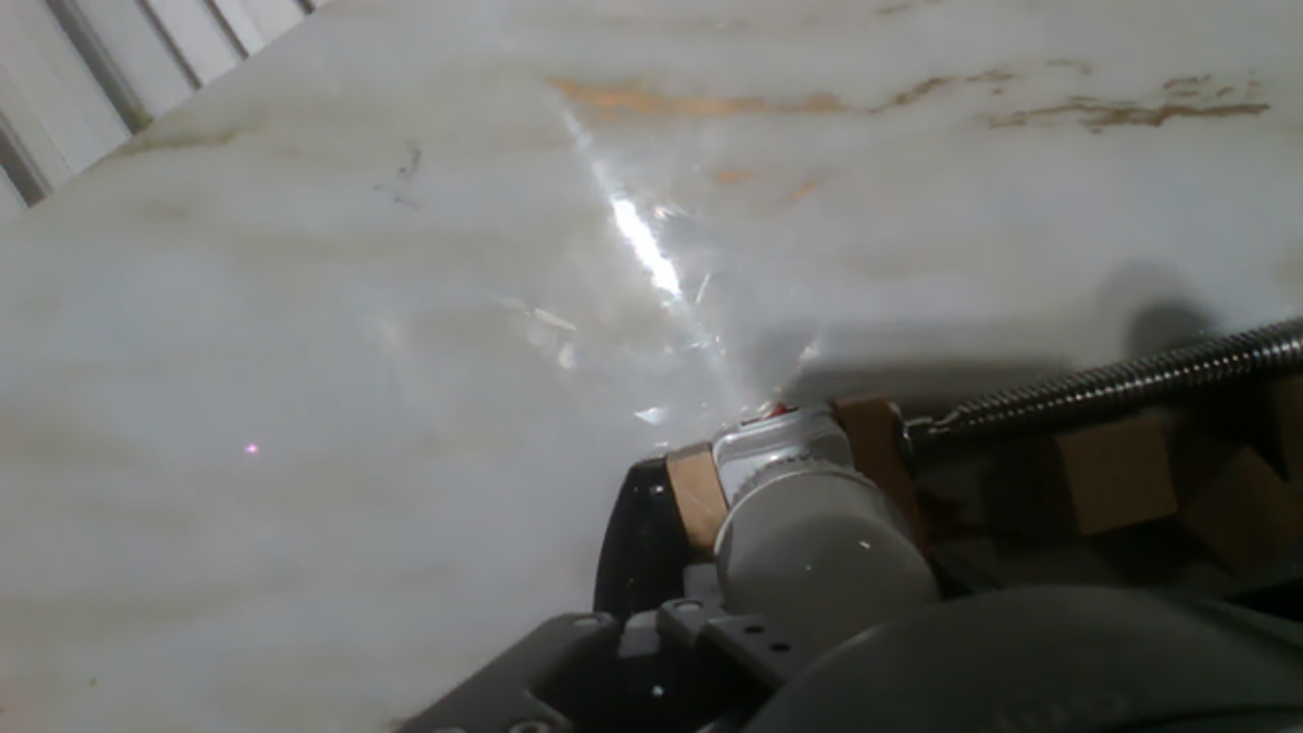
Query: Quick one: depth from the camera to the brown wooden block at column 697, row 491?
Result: 28.2 cm
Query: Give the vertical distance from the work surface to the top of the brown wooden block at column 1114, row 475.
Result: 3.0 cm
